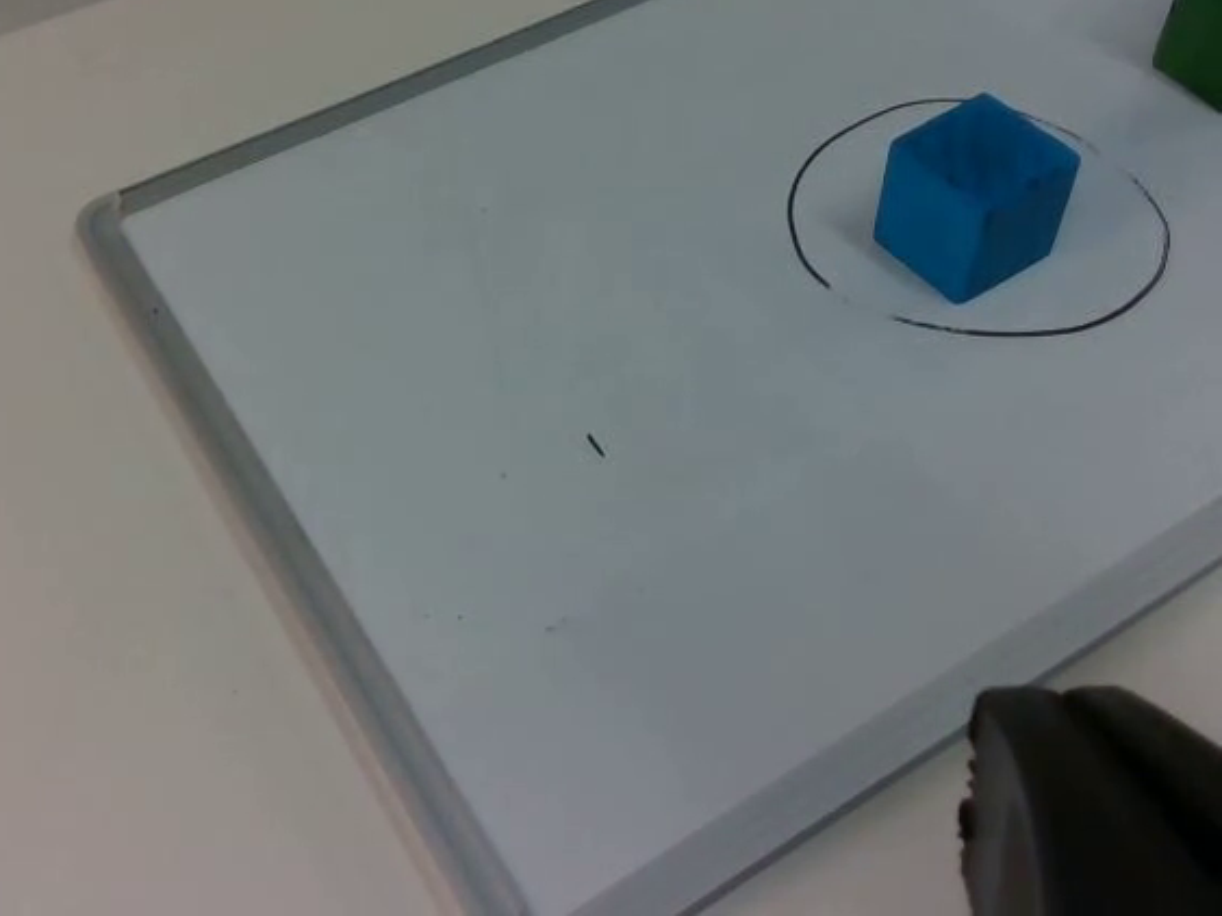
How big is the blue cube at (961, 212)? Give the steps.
True size ≈ 7.0 cm
Edge pixels: (920, 277), (1024, 114)
Apparent size = √((1024 − 920)² + (277 − 114)²) = 193 px
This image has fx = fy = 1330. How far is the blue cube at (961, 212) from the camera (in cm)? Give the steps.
Depth = focal length × true size / apparent size = 1330 × 7.0 / 193 = 48.2 cm
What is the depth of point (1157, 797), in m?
0.096
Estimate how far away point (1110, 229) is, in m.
0.542
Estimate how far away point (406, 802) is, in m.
0.403
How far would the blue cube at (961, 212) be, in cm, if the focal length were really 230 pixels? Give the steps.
Depth = focal length × true size / apparent size = 230 × 7.0 / 193 = 8.3 cm
